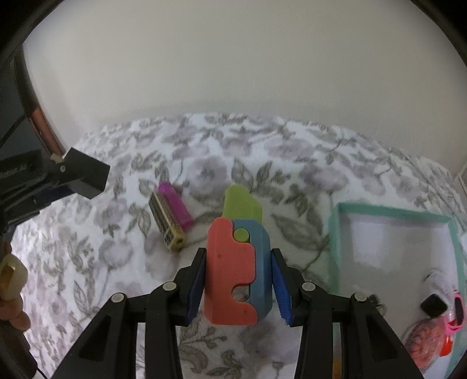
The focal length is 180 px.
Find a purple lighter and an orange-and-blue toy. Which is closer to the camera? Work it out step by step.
Purple lighter: at (166, 188), depth ≈ 22.6 cm
Orange-and-blue toy: at (239, 245), depth ≈ 10.9 cm
Compare the depths: 10.9 < 22.6
Closer: orange-and-blue toy
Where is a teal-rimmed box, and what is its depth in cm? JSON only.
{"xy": [350, 208], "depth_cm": 16.0}
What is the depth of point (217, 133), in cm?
30.6
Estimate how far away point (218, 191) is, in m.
0.22
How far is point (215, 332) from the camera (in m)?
0.13
